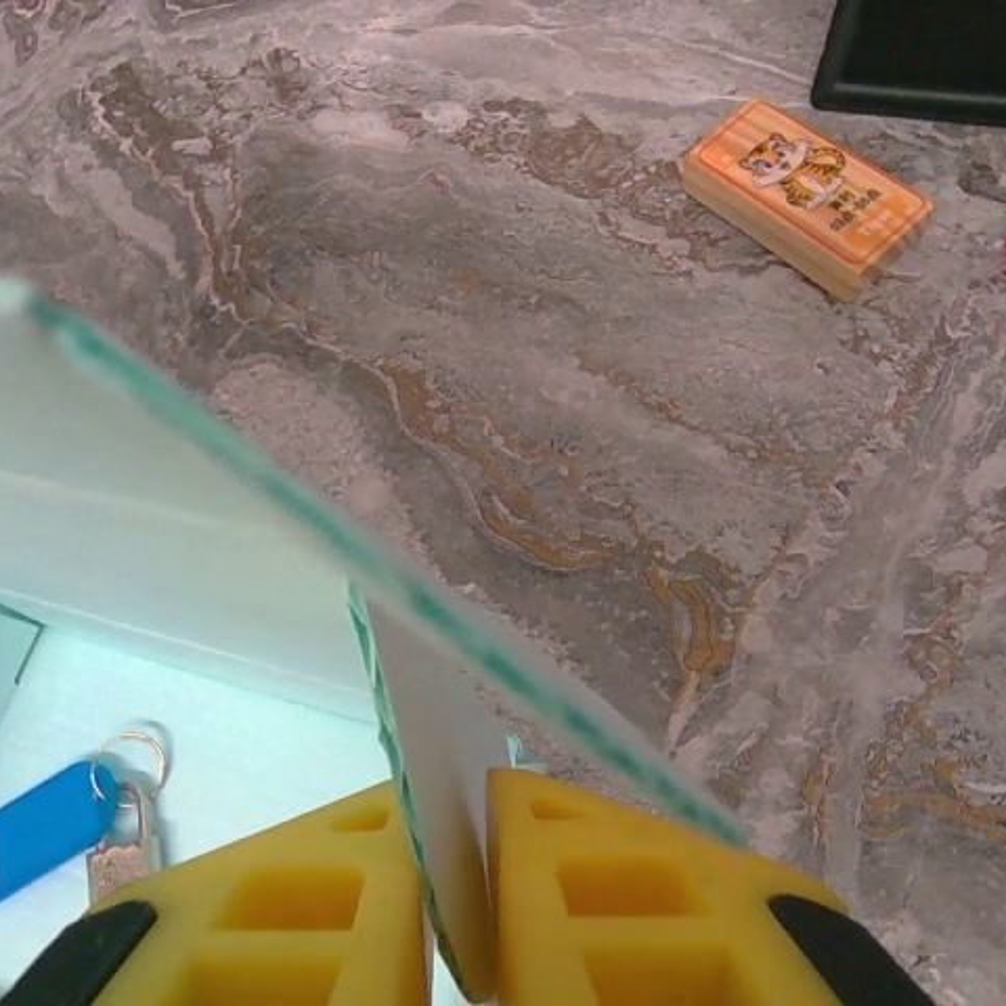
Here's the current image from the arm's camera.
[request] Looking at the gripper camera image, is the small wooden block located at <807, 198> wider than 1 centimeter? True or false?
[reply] True.
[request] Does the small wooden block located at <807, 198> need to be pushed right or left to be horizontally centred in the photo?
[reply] Left.
